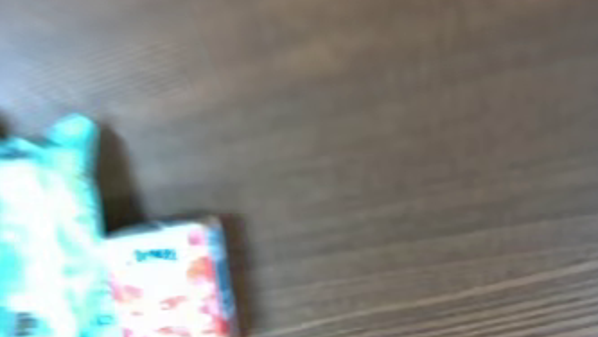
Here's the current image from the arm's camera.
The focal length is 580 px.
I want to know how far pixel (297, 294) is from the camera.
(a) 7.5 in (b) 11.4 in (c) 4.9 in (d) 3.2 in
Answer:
b
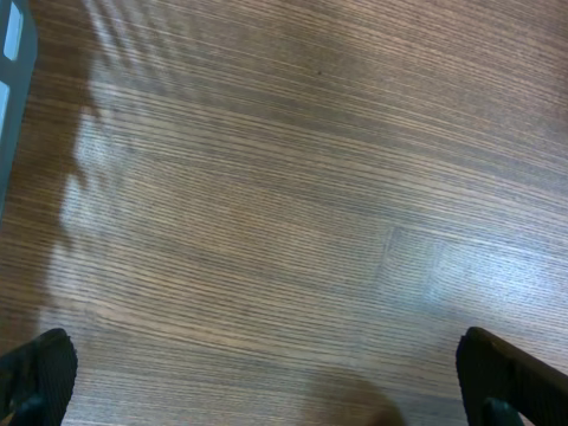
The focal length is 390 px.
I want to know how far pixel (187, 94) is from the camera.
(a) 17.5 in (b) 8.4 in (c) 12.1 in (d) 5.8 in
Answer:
b
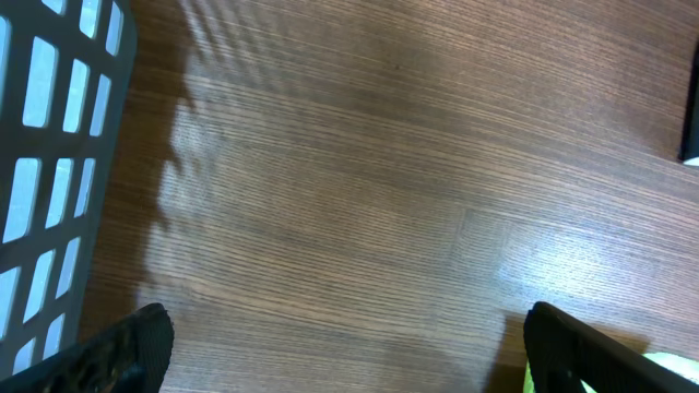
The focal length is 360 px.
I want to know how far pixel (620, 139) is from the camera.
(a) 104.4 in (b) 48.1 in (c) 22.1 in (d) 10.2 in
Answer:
d
